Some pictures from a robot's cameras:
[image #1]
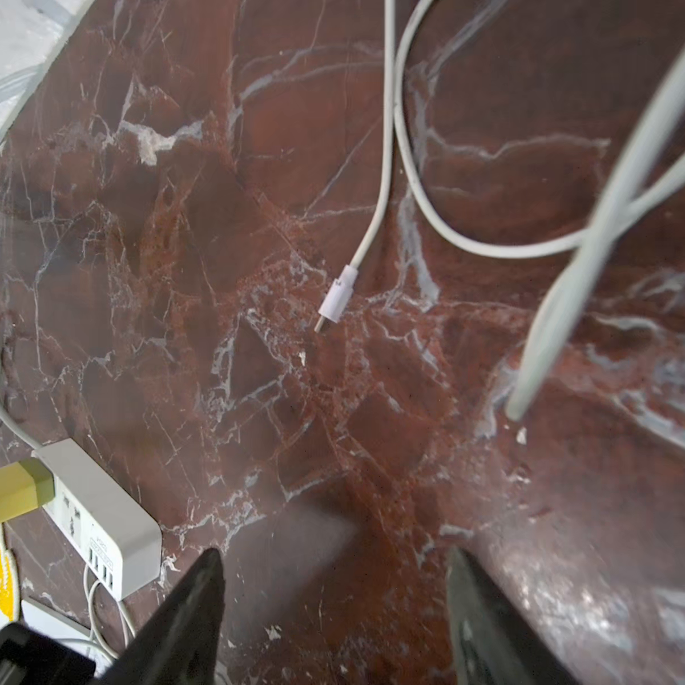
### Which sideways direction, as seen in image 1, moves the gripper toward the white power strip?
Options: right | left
left

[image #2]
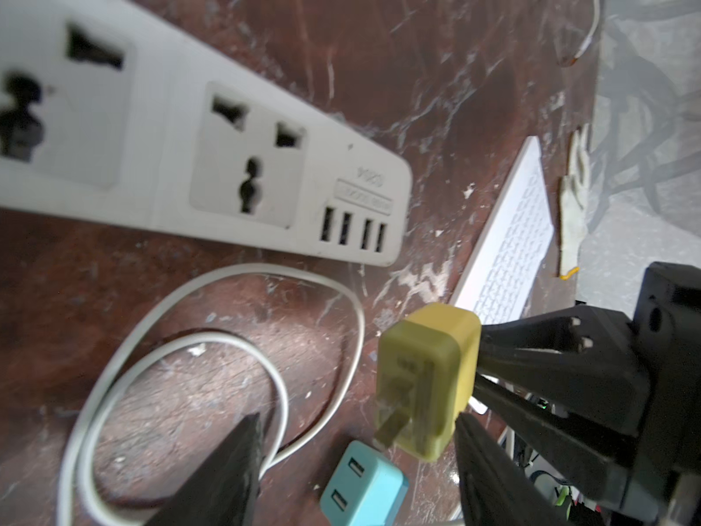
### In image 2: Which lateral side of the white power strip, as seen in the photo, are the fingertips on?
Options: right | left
right

